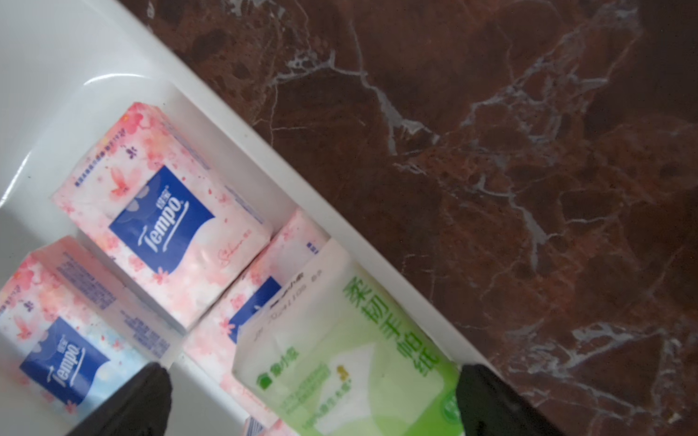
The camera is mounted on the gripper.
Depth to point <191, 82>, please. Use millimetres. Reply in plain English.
The camera depth at point <191, 82> is 79 millimeters.
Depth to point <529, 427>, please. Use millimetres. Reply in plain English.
The camera depth at point <529, 427> is 75 millimeters.
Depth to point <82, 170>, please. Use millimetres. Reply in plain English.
The camera depth at point <82, 170> is 110 millimeters.
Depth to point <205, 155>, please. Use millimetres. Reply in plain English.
The camera depth at point <205, 155> is 140 millimeters.
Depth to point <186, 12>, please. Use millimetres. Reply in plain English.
The camera depth at point <186, 12> is 131 millimeters.
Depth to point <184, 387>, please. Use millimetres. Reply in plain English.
The camera depth at point <184, 387> is 164 millimeters.
